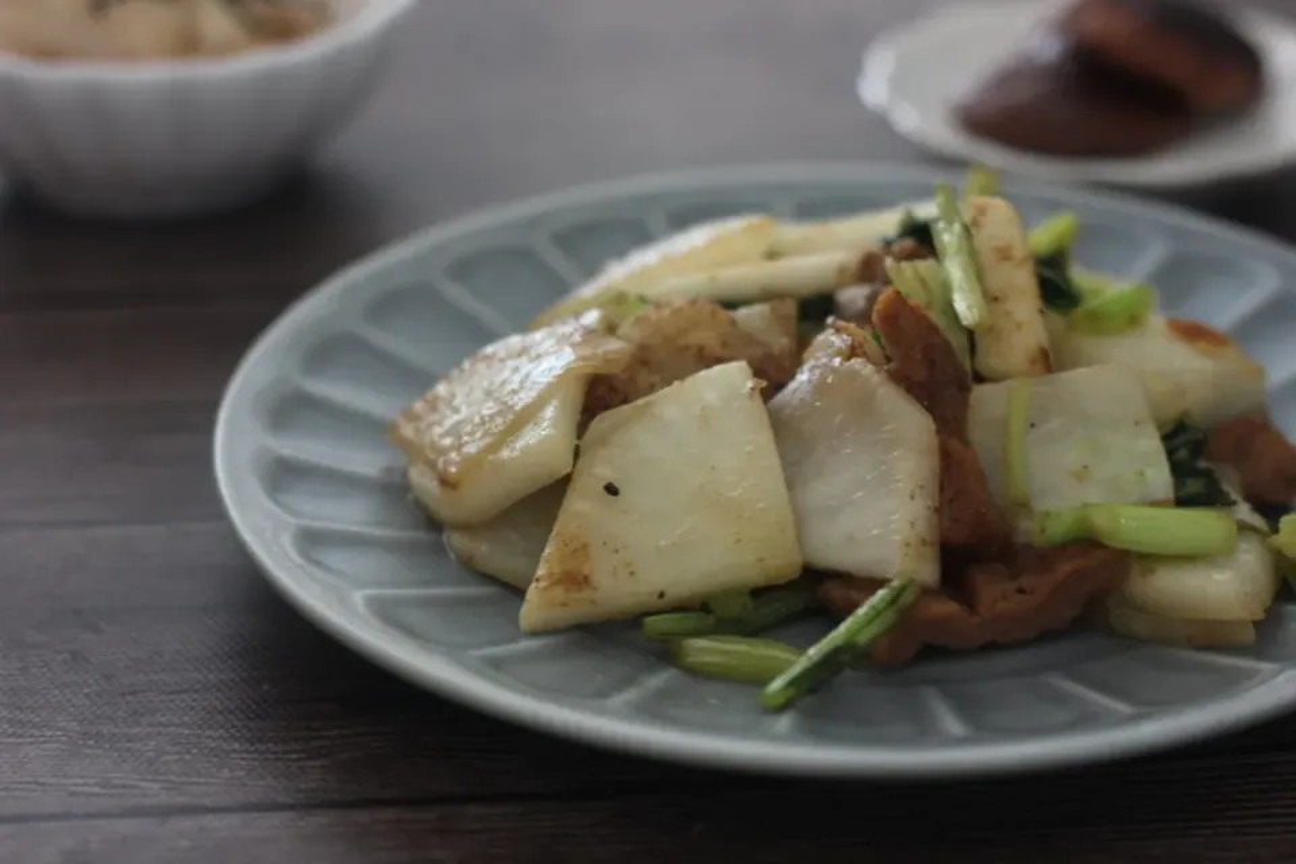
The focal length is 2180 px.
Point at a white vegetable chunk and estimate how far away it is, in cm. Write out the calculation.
Location: (668, 508)
Opposite edges: (528, 632), (768, 419)
Span in the image = √((768 − 528)² + (632 − 419)²) = 321 px
Actual span ≈ 5.7 cm
Depth = focal length × actual span / span in the image = 2180 × 5.7 / 321 = 38.7 cm
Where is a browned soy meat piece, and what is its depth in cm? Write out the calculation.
Location: (992, 600)
Opposite edges: (833, 610), (1127, 570)
Span in the image = √((1127 − 833)² + (610 − 570)²) = 297 px
Actual span ≈ 5.2 cm
Depth = focal length × actual span / span in the image = 2180 × 5.2 / 297 = 38.2 cm
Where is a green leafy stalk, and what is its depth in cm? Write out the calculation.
Location: (1142, 528)
Opposite edges: (1037, 523), (1237, 533)
Span in the image = √((1237 − 1037)² + (533 − 523)²) = 200 px
Actual span ≈ 3.6 cm
Depth = focal length × actual span / span in the image = 2180 × 3.6 / 200 = 39.2 cm
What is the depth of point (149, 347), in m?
0.520
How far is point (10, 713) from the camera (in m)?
0.386
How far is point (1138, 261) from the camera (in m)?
0.508
